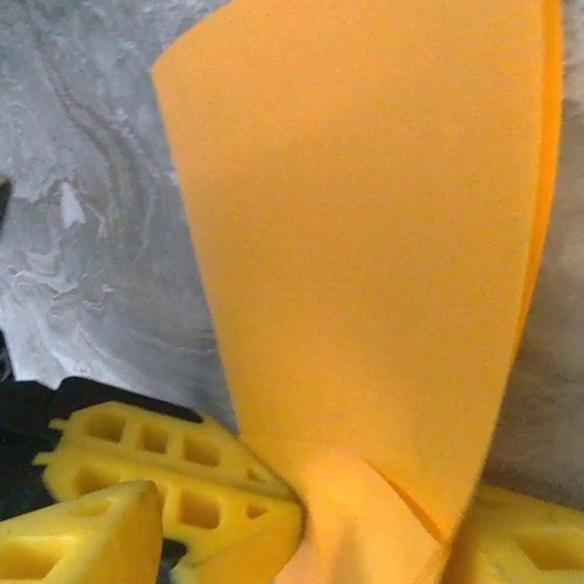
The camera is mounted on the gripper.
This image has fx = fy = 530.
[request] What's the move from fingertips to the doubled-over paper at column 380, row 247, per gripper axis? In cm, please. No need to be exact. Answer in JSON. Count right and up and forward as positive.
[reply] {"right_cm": 2, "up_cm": 4, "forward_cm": 3}
